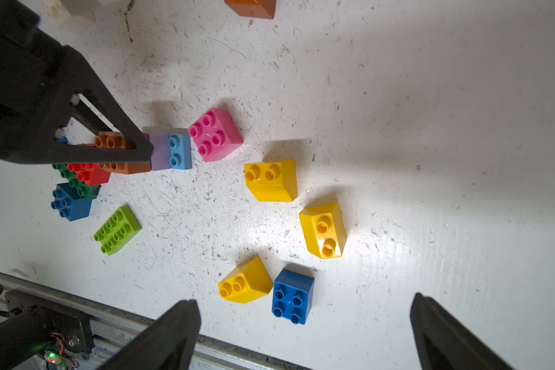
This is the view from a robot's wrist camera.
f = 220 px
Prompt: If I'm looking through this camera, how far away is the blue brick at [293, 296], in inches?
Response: Around 7.3 inches

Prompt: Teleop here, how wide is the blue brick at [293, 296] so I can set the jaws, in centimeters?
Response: Around 3.4 centimeters

